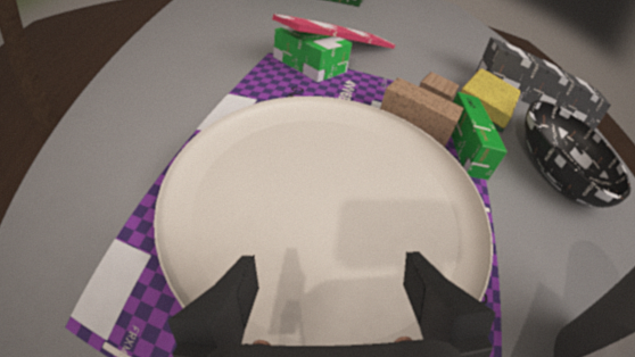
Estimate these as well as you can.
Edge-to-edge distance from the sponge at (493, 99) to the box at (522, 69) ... 0.8 centimetres
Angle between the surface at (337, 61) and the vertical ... 0 degrees
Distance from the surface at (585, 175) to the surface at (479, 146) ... 21.5 centimetres
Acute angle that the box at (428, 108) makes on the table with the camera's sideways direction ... 33 degrees
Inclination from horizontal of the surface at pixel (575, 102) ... 90 degrees
